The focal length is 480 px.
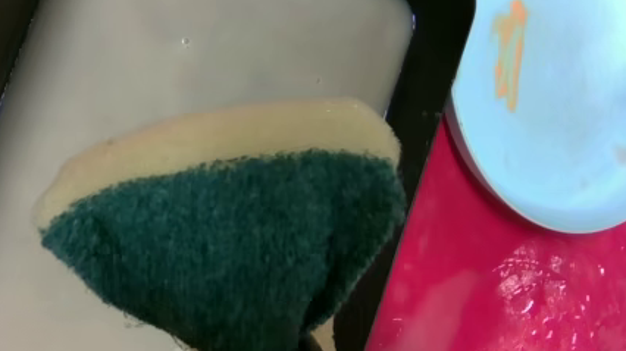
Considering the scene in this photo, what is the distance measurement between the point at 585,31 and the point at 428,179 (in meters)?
0.141

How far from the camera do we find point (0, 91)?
0.612 feet

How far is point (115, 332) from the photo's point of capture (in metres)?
0.207

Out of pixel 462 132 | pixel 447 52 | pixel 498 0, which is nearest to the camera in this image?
pixel 447 52

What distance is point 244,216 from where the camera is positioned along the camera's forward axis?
7.2 cm

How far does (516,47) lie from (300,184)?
0.257m

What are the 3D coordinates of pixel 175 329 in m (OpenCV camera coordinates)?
(-0.022, 0.025, 0.074)

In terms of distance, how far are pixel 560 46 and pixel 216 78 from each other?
0.689 ft

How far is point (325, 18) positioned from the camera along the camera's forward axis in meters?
0.244

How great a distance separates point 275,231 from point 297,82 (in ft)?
0.573

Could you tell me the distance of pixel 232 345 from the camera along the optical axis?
7.5 centimetres

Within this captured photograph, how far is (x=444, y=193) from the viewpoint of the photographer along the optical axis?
0.901 ft

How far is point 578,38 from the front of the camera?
307 mm

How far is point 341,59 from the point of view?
24.8 cm

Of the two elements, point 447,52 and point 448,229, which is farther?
point 448,229

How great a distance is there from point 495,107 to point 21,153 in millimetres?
247

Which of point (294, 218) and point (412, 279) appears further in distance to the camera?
point (412, 279)

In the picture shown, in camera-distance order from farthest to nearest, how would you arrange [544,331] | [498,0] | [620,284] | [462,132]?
[620,284], [544,331], [498,0], [462,132]

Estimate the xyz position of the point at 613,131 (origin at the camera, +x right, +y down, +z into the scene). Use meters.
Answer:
(0.188, -0.027, 0.321)

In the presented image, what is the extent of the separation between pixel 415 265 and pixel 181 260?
0.213 m

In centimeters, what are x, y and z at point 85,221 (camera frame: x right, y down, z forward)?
(-3.5, 0.7, 7.0)

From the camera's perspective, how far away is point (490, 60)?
282mm

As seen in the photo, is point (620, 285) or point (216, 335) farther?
point (620, 285)
